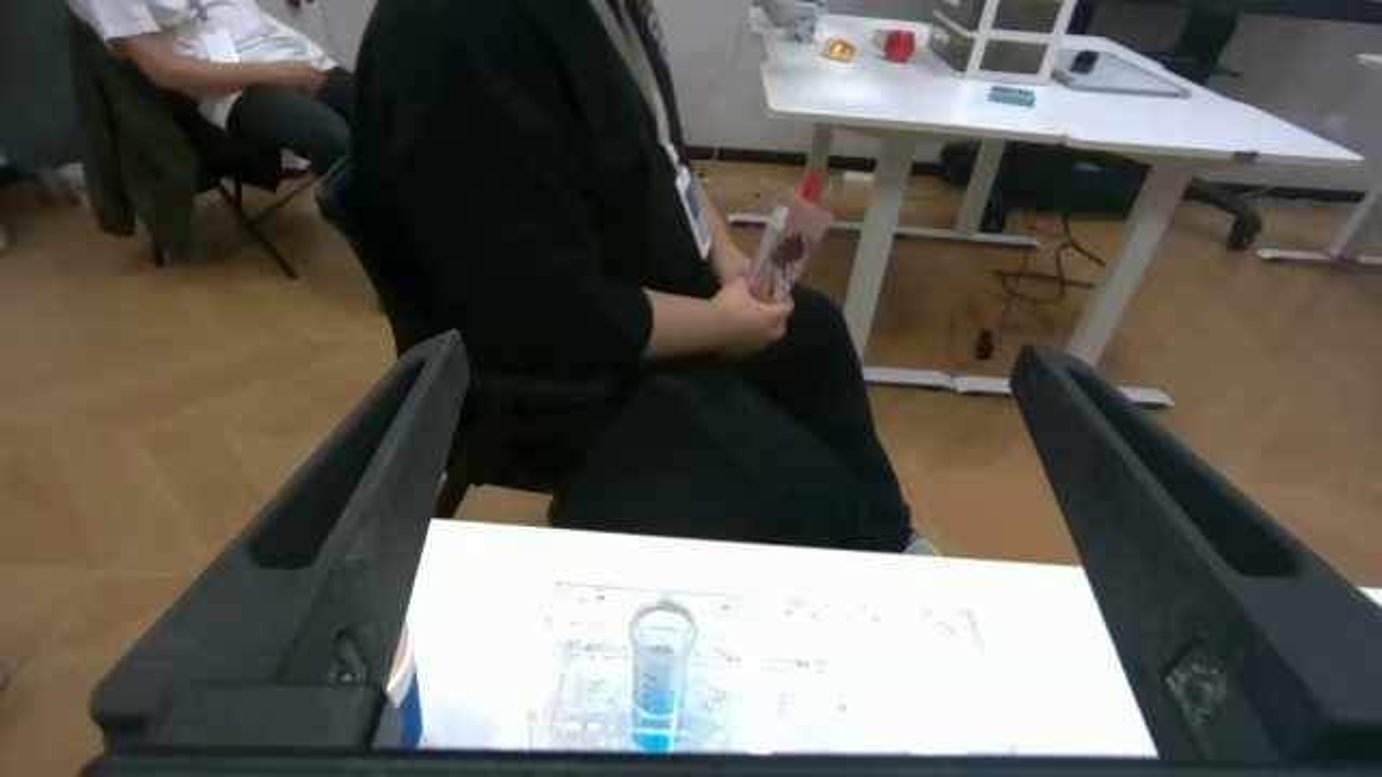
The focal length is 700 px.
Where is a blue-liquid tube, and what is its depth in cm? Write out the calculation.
Location: (664, 624)
Opposite edges: (633, 676), (687, 676)
Span in pixels = 687 - 633 = 54 px
Real span ~ 2.6 cm
Depth = focal length * real span / span in pixels = 700 * 2.6 / 54 = 33.7 cm
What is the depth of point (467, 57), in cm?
60.7
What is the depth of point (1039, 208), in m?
2.878
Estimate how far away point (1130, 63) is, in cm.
189.1
